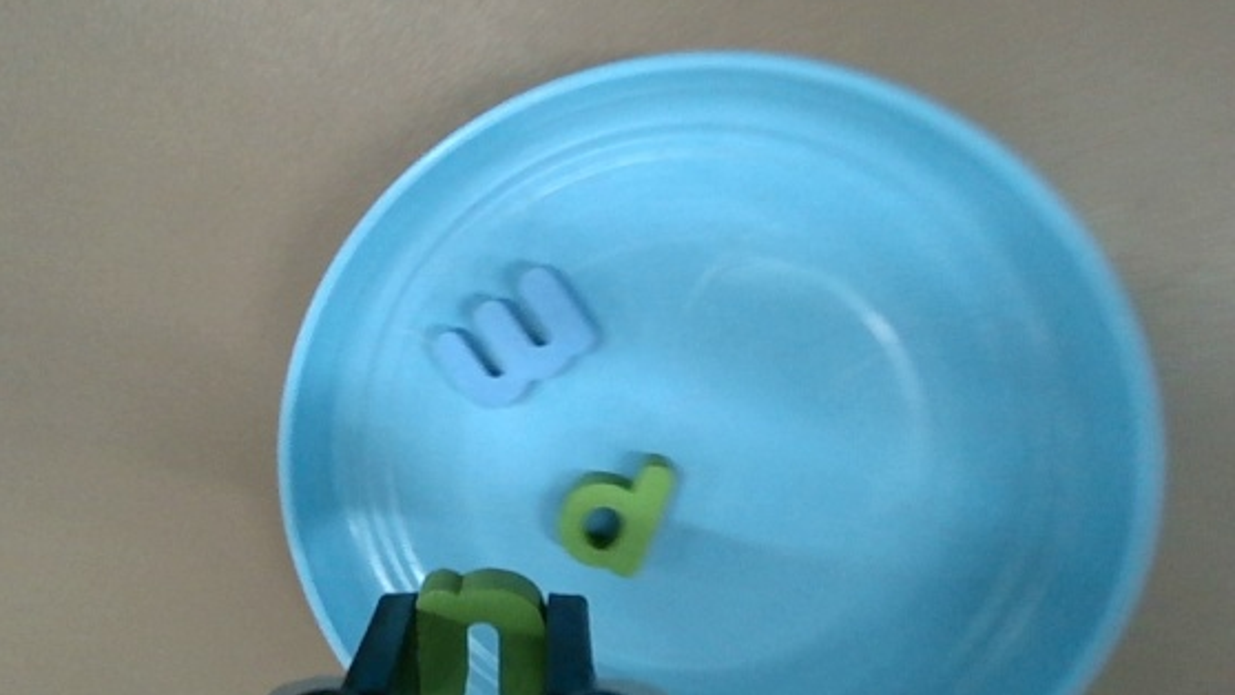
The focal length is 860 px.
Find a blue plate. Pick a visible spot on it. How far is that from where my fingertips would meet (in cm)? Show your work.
Where the fingertips would meet: at (480, 676), depth ~ 16.4 cm
Blue plate: at (868, 337), depth ~ 20.8 cm
Ahead = object depth - fingertip depth = 20.8 - 16.4 = 4.4 cm
Right of the fingertips ~ 9.2 cm
Down from the fingertips ~ -6.6 cm
Straight-line distance = sqrt(ahead**2 + right**2 + down**2) = sqrt(4.4**2 + 9.2**2 + (-6.6)**2) = 12.1 cm
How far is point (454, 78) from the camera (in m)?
0.211
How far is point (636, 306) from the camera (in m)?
0.213
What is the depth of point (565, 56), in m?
0.206
